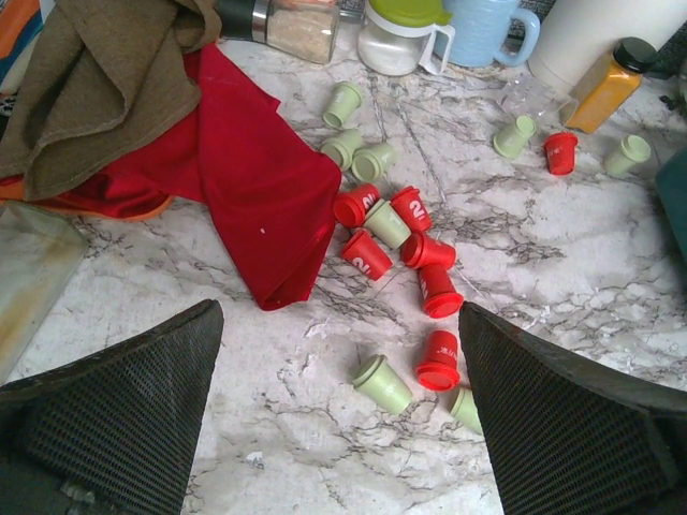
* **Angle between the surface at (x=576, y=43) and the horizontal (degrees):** 86
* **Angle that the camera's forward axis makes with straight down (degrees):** 28
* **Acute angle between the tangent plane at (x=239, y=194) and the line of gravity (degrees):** 54
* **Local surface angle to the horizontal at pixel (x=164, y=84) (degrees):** 11
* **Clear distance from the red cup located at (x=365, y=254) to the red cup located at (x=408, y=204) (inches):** 1.7
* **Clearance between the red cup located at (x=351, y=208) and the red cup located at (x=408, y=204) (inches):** 0.4
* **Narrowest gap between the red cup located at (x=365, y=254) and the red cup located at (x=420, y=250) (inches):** 0.6
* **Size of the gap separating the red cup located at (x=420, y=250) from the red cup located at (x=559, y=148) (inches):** 7.4
